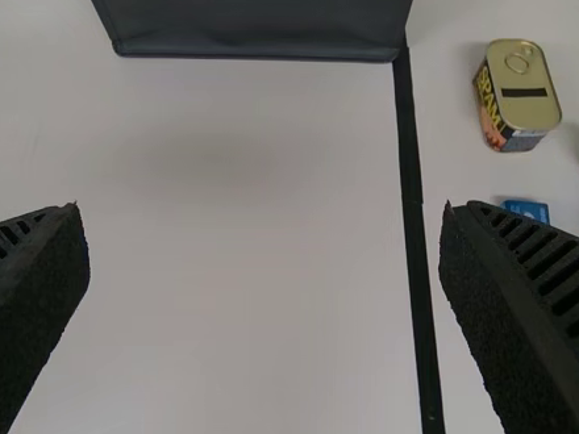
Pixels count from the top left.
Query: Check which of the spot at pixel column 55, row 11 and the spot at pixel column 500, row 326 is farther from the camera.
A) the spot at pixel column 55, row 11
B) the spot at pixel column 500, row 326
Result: A)
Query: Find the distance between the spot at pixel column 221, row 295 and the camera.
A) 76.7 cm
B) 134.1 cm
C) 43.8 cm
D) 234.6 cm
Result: C)
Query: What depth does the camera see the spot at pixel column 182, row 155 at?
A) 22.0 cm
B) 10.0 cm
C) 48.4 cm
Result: C)
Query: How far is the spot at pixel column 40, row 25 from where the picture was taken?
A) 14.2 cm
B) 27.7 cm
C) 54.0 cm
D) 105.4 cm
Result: C)
